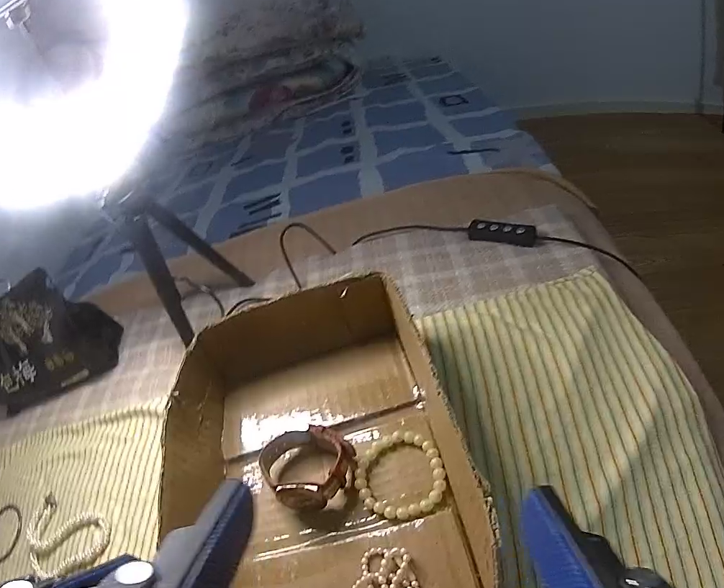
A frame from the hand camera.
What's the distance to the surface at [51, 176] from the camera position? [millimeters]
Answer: approx. 333 millimetres
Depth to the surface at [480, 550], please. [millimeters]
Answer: approx. 192 millimetres
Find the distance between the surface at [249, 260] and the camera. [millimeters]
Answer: approx. 530 millimetres
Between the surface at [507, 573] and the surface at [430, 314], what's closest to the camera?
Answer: the surface at [507, 573]
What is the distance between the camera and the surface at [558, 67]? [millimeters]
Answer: approx. 1410 millimetres
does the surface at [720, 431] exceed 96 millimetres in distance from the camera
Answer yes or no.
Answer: yes
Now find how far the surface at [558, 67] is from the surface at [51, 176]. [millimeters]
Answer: approx. 1664 millimetres
